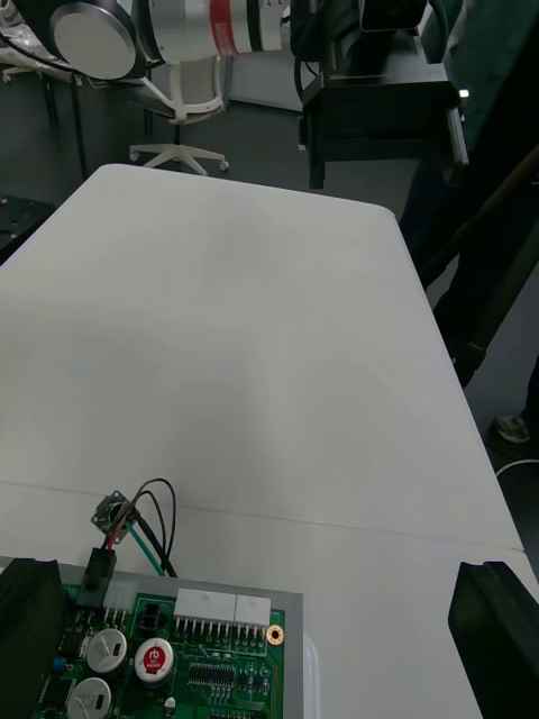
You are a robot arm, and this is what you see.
The point at 193,267: more than 100 centimetres from the lens or not?
no
Which is further off, the point at 101,163 or the point at 414,3?
the point at 101,163
What is the direct line distance between the point at 101,163 and the point at 414,3? Roughly is fine. Spell it out.
three hundred twenty-seven centimetres
